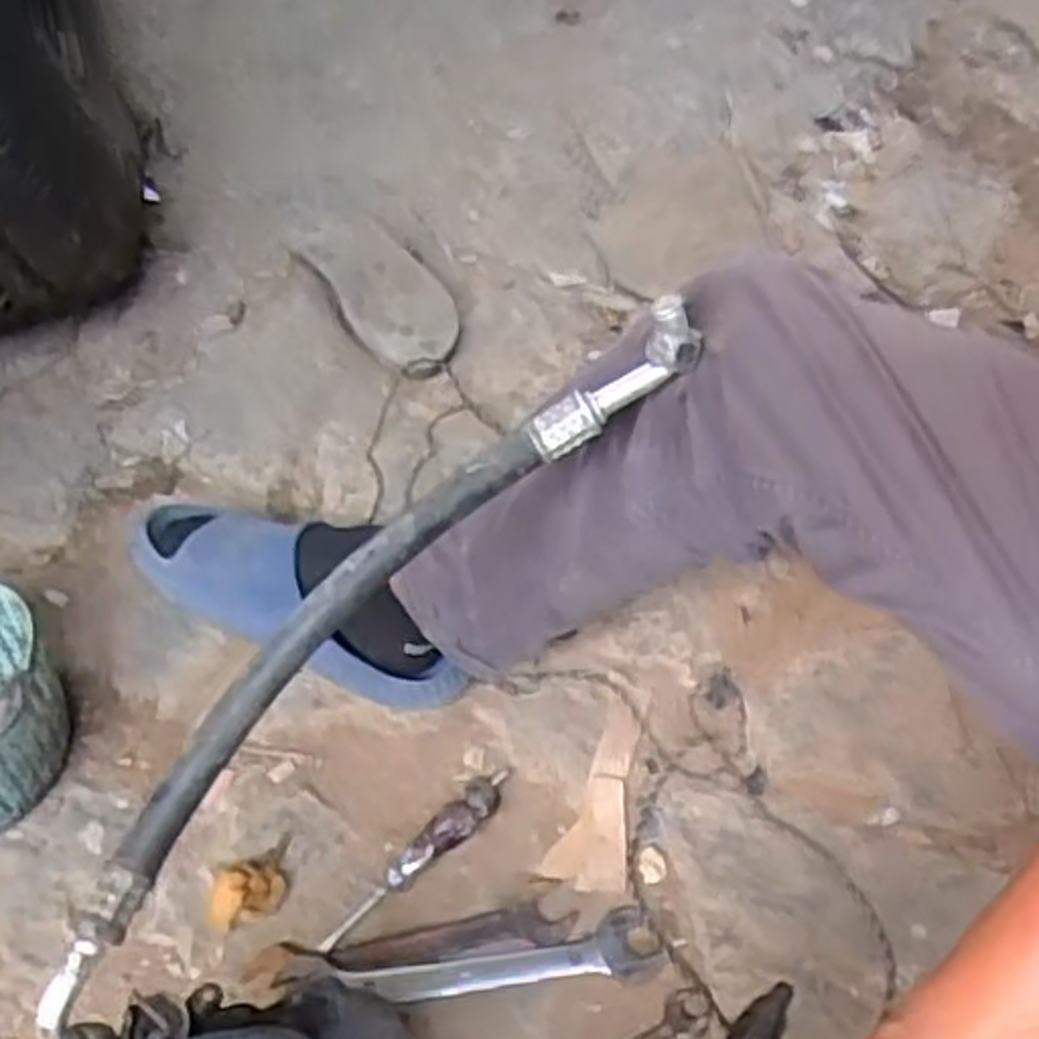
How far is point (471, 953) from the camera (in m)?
0.82
